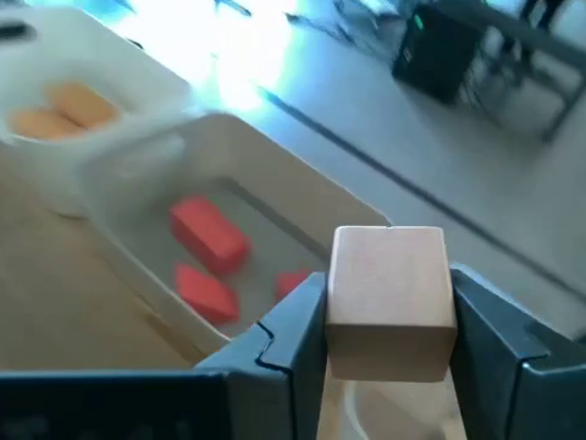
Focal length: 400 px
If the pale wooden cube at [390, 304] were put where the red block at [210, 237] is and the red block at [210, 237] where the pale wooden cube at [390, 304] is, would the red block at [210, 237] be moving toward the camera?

yes

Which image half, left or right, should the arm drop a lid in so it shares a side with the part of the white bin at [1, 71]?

left

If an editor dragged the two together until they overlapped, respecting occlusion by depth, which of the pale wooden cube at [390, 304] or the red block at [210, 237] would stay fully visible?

the pale wooden cube

